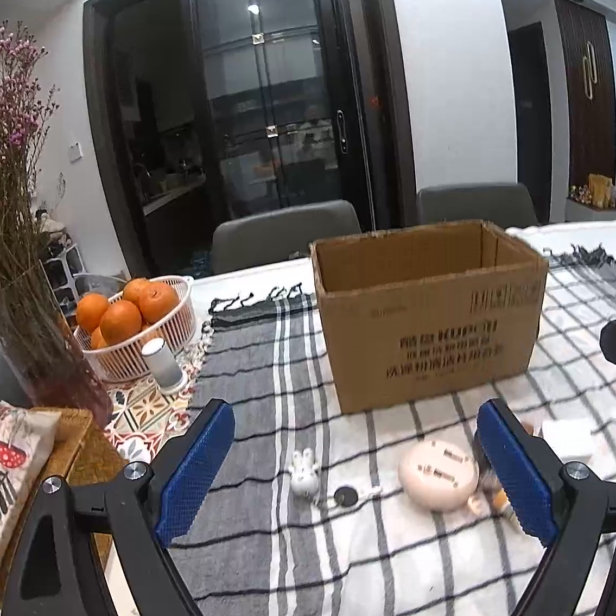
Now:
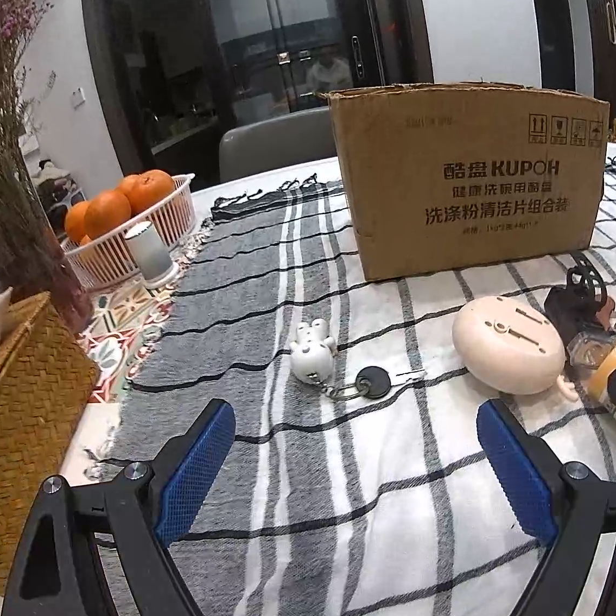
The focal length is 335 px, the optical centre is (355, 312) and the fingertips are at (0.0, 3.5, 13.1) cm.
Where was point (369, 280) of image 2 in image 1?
[344, 412]
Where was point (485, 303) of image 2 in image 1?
[421, 450]
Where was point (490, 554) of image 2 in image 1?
[416, 604]
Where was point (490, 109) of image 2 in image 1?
[438, 295]
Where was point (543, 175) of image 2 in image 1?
[482, 333]
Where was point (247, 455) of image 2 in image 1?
[264, 542]
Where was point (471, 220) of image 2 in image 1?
[422, 371]
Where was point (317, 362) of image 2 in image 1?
[308, 485]
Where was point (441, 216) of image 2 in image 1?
[398, 371]
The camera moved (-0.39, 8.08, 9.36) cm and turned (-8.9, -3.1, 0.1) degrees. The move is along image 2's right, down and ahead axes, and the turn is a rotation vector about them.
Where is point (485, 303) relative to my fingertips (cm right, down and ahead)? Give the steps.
Match in image 1: (421, 450)
Lens distortion: too large to triangulate
Estimated depth ≈ 18.5 cm
Right of the camera ≈ 7.6 cm
Down from the camera ≈ -0.5 cm
Offset = (right, down, depth) − fingertips = (7.6, -0.5, 18.5) − (0.0, 3.5, 13.1) = (7.6, -4.0, 5.4) cm
Is that point where the fingertips would close? no
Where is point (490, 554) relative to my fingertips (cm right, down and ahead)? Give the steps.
Match in image 1: (416, 604)
Lens distortion: too large to triangulate
Estimated depth ≈ 11.2 cm
Right of the camera ≈ 6.1 cm
Down from the camera ≈ 10.9 cm
Offset = (right, down, depth) − fingertips = (6.1, 10.9, 11.2) − (0.0, 3.5, 13.1) = (6.1, 7.4, -1.9) cm
Is that point where the fingertips would close? no
